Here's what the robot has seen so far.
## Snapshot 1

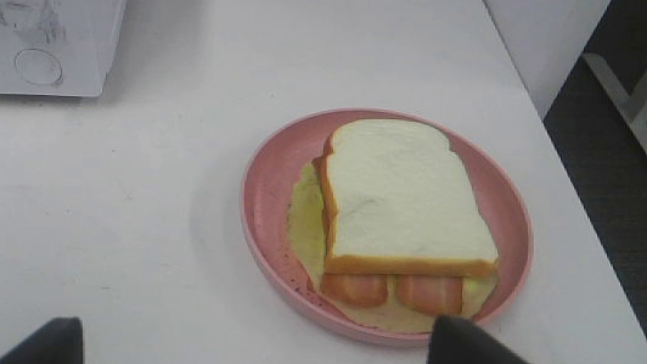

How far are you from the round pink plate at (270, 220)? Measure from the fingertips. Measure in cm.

The gap is 32.8 centimeters.

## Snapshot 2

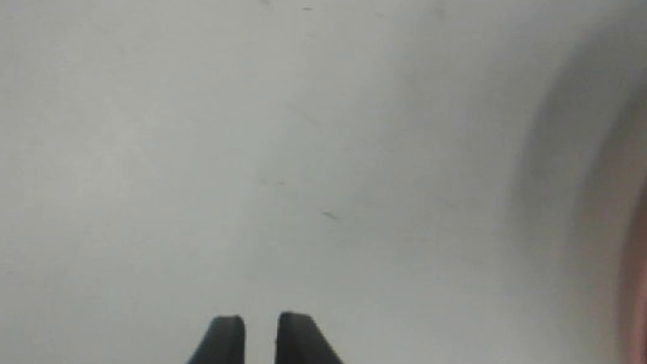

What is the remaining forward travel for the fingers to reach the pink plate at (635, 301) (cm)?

Still 9.0 centimeters.

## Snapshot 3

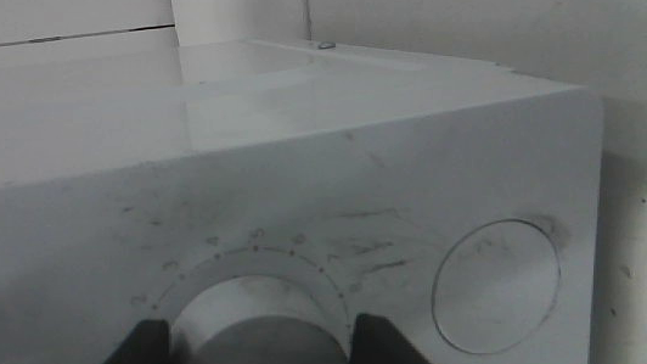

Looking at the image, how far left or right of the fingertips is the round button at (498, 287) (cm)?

5.9 centimeters right or so.

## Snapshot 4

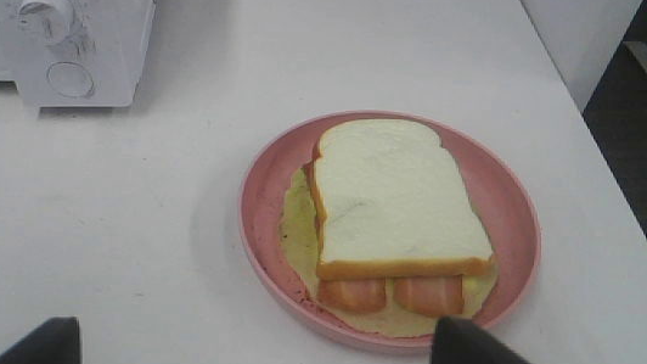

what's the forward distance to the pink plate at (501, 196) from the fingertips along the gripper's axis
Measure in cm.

32.0 centimeters ahead.

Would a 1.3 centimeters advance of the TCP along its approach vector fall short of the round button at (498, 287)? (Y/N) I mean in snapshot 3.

Y

